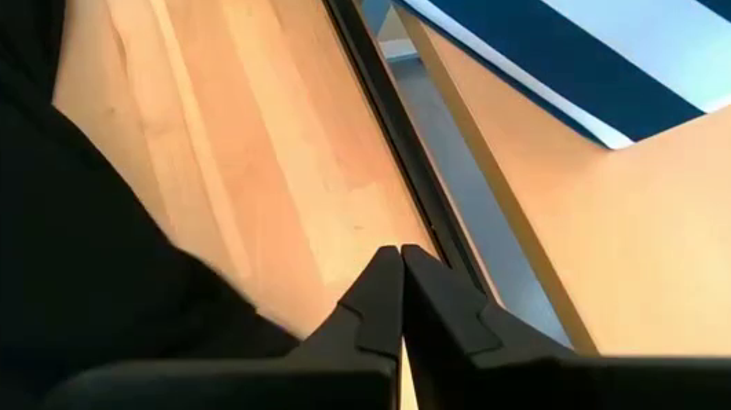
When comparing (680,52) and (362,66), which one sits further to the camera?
(362,66)

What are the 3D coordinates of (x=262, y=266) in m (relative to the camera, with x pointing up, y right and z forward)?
(-0.046, -0.077, 0.332)

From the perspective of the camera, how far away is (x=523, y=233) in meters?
0.398

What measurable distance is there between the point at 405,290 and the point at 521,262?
1.075ft

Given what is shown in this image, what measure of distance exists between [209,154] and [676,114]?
384 millimetres

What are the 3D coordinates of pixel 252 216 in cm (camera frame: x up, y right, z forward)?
(-0.9, -8.7, 34.3)

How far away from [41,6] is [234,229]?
0.244 meters

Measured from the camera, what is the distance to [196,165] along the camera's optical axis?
1.130 feet

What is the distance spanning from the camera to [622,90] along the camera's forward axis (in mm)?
379

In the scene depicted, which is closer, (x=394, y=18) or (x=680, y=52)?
(x=680, y=52)

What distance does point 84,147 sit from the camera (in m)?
0.322

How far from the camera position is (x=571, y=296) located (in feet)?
1.253

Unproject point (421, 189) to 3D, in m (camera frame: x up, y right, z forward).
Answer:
(0.014, 0.048, 0.387)

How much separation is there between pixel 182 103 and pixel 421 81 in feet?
0.716

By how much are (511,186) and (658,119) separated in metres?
0.134

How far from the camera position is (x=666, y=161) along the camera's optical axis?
473 mm

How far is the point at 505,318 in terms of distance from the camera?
7.0cm

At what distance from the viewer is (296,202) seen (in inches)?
14.03

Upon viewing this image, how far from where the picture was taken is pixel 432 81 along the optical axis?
1.420 ft

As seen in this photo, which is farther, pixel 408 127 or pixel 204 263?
pixel 408 127

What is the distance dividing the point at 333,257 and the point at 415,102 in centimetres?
16.9
